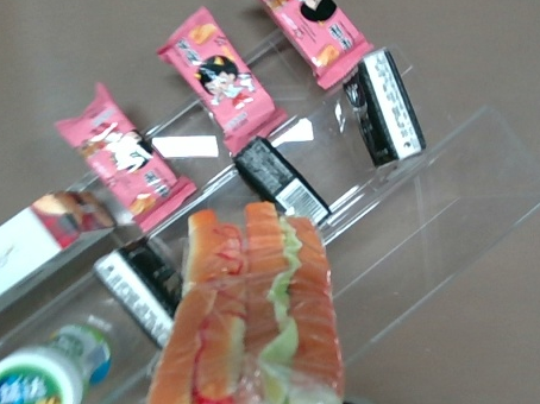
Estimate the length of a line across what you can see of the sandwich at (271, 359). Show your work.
Physical size ~ 4.0 cm
Edge pixels: (170, 335), (343, 377)
Size in the image = sqrt((343 - 170)**2 + (377 - 335)**2) = 178 px
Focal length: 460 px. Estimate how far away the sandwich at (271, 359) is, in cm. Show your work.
Depth = focal length * physical size / size in the image = 460 * 4.0 / 178 = 10.3 cm
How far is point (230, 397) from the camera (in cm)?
9.1
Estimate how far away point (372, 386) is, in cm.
45.4
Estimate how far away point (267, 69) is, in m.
0.449
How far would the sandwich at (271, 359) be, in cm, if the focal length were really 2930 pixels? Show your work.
Depth = focal length * physical size / size in the image = 2930 * 4.0 / 178 = 65.8 cm
